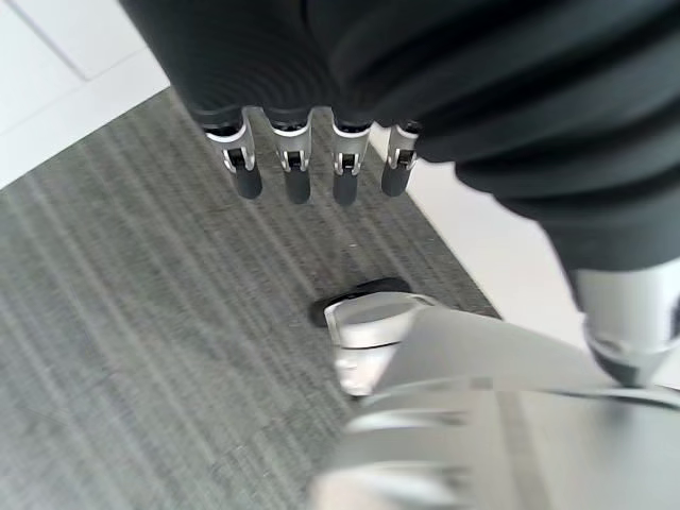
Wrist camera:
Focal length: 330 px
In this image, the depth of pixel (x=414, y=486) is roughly 4.8 inches.
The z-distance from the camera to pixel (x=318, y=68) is 2.7 inches.
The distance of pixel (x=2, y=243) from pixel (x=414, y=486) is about 32.7 inches.
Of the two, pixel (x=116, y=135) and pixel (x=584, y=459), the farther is pixel (x=116, y=135).
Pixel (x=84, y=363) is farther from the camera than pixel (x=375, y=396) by 16.7 inches.
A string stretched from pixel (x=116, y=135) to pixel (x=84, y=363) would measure 16.8 inches.
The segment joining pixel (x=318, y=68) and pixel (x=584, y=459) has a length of 5.8 inches.
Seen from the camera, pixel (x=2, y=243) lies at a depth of 23.9 inches.
